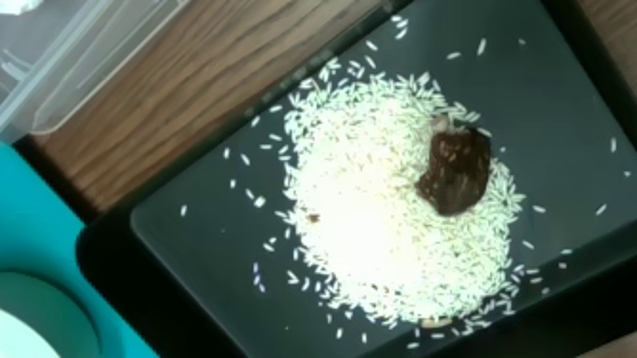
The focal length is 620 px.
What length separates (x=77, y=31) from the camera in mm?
207

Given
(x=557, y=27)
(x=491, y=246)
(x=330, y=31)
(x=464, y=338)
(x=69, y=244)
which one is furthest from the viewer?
(x=69, y=244)

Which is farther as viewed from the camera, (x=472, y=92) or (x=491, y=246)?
(x=491, y=246)

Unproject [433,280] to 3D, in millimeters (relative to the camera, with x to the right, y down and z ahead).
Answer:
(62, 55, 330)

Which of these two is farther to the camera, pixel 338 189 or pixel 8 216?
pixel 8 216

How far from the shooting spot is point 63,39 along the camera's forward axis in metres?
0.209

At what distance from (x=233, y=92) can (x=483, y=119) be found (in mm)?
124

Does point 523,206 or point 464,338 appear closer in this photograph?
point 523,206

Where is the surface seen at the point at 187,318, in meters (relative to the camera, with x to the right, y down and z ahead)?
(-0.075, 0.082, 0.364)

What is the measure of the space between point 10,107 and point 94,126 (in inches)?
4.63

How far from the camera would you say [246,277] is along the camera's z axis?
1.170 feet

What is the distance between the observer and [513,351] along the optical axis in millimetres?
318

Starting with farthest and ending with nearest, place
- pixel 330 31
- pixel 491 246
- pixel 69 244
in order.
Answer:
pixel 69 244
pixel 491 246
pixel 330 31

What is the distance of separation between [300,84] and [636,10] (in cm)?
15.4

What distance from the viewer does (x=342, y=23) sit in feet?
0.947

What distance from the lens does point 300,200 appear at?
12.90 inches

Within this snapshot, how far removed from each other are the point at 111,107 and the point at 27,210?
91 mm

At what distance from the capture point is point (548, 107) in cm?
28.1

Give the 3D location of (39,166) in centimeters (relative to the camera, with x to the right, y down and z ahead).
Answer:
(-15.9, -0.7, 35.9)

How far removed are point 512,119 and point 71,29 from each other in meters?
0.190

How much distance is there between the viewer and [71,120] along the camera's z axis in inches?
13.49

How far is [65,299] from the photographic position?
0.379 m

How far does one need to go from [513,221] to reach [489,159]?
1.61 inches
